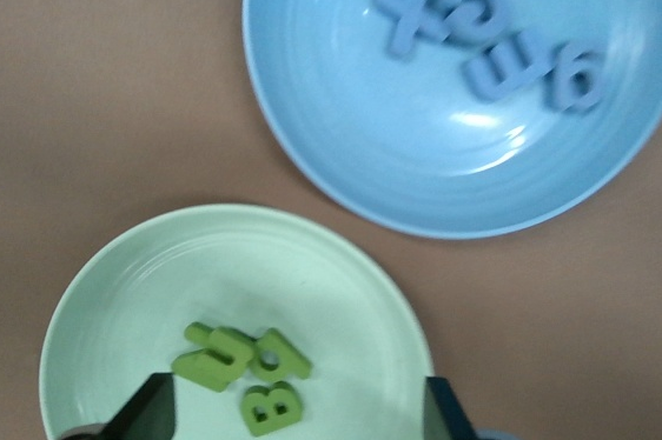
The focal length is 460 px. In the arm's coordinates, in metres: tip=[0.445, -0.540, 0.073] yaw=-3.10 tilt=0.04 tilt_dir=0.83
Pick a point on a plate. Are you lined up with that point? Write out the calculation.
Plate: at (391, 134)
Spot straight below the gripper: (313, 330)
Error right in the image ≈ 0.041 m
Error up in the image ≈ 0.100 m
Image right, in the arm's axes = (cos(yaw), sin(yaw)) = (cos(-3.10), sin(-3.10)) = (-0.999, -0.042)
Image up, in the arm's axes = (-sin(yaw), cos(yaw)) = (0.042, -0.999)
Move = error right * image right + error up * image up = 0.041 * (-0.999, -0.042) + 0.100 * (0.042, -0.999) = (-0.037, -0.102) m
New position = tip + move = (0.445, -0.540) + (-0.037, -0.102) = (0.408, -0.642) m
Distance to move = sqrt((-0.037)^2 + (-0.102)^2) = 0.109 m
Lined up (within 0.02 m)? 0.109 >= 0.02, so no
